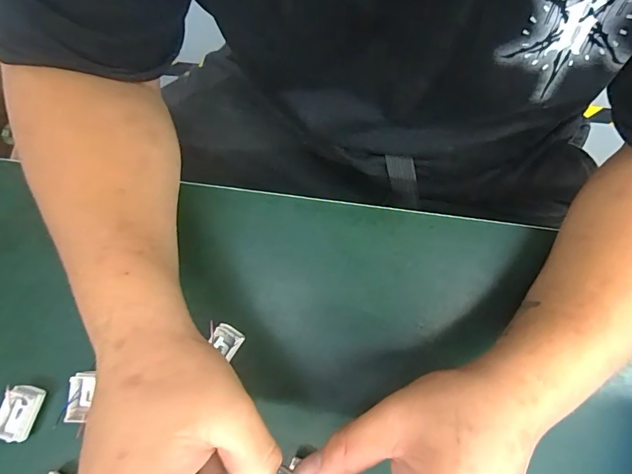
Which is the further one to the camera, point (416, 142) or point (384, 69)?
point (416, 142)

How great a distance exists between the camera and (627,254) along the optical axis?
0.687ft

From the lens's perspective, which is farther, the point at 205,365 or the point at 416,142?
the point at 416,142

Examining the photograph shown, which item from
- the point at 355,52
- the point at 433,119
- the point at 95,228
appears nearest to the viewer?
the point at 95,228

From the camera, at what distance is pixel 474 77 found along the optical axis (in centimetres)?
24.9

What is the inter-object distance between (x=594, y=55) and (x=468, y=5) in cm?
7.8

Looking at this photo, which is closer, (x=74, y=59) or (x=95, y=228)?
(x=95, y=228)

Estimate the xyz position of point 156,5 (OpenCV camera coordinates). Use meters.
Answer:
(-0.105, -0.154, 0.275)

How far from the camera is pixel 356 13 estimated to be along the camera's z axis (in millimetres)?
249

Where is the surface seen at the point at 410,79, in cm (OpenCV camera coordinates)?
(7.0, -11.4, 27.9)

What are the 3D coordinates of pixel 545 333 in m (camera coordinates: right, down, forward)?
(0.126, 0.053, 0.203)

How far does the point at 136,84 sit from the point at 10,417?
26.3 cm

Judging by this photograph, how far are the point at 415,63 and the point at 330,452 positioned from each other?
245 millimetres

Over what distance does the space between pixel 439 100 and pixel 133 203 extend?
22.5 cm

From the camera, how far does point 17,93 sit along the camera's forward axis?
0.944 ft

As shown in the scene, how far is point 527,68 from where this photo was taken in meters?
0.223

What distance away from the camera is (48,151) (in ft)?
0.892

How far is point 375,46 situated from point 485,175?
0.181m

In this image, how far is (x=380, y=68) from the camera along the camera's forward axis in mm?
281

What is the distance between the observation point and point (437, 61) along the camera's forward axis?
0.253 meters

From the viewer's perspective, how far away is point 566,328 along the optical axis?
0.199 metres

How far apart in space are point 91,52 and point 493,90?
274mm

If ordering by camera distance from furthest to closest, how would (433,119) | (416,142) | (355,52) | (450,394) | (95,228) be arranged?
(416,142) → (433,119) → (355,52) → (95,228) → (450,394)
